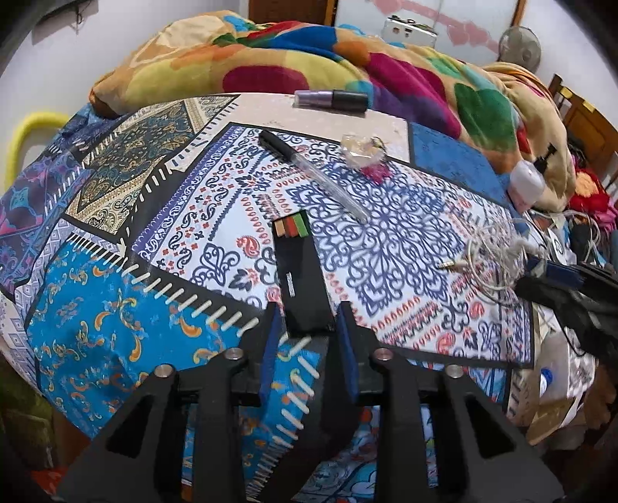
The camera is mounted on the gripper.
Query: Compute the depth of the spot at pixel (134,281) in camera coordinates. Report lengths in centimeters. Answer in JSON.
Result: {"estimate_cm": 12.6}
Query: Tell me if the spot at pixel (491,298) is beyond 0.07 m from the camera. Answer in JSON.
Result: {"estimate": true}
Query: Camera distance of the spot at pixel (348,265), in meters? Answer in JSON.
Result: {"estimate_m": 0.146}
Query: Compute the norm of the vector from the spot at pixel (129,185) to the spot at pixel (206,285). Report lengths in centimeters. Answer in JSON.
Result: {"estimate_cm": 14.2}
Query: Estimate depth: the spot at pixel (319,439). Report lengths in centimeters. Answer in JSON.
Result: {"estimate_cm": 9.5}
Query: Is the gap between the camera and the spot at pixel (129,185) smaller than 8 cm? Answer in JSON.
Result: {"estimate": false}
